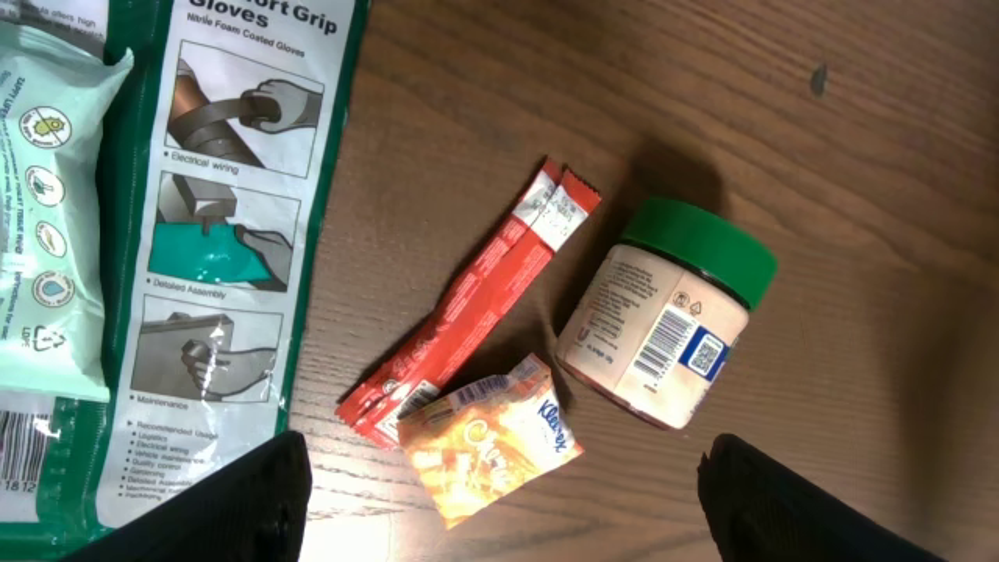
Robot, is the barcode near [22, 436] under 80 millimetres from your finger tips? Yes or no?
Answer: No.
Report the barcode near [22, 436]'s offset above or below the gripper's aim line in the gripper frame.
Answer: Down by 64 millimetres.
